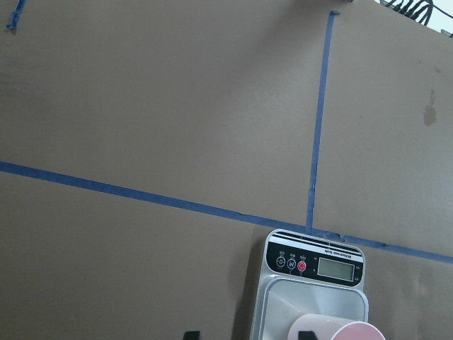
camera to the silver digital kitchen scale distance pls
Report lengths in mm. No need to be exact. 404
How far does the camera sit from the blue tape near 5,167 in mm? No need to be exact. 333
